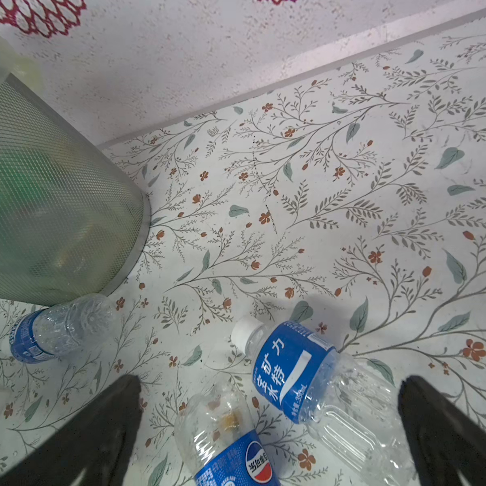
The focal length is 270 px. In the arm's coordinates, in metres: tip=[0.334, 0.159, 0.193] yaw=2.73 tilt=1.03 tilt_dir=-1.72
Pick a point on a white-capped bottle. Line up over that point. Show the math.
White-capped bottle: at (294, 370)
Where the gripper would land: (354, 400)
Error right in the picture: about -0.033 m
Error up in the picture: about 0.017 m
Picture right, in the arm's axes = (cos(yaw), sin(yaw)) = (cos(2.73), sin(2.73)) = (-0.916, 0.400)
Picture up, in the arm's axes = (-sin(yaw), cos(yaw)) = (-0.400, -0.916)
Move = error right * picture right + error up * picture up = -0.033 * (-0.916, 0.400) + 0.017 * (-0.400, -0.916) = (0.023, -0.029) m
Target = tip + move = (0.334, 0.159) + (0.023, -0.029) = (0.357, 0.130) m
Length of the move = sqrt(0.023^2 + (-0.029)^2) = 0.037 m
Already lined up (within 0.02 m)? 0.037 >= 0.02, so no
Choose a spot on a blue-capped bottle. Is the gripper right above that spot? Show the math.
Blue-capped bottle: at (223, 445)
Where the gripper would land: (354, 400)
Error right in the picture: about -0.103 m
Error up in the picture: about -0.031 m
Picture right, in the arm's axes = (cos(yaw), sin(yaw)) = (cos(2.73), sin(2.73)) = (-0.916, 0.400)
Picture up, in the arm's axes = (-sin(yaw), cos(yaw)) = (-0.400, -0.916)
Move = error right * picture right + error up * picture up = -0.103 * (-0.916, 0.400) + (-0.031) * (-0.400, -0.916) = (0.107, -0.013) m
Target = tip + move = (0.334, 0.159) + (0.107, -0.013) = (0.441, 0.146) m
Length of the move = sqrt(0.107^2 + (-0.013)^2) = 0.108 m
Lined up (within 0.02 m)? 0.108 >= 0.02, so no
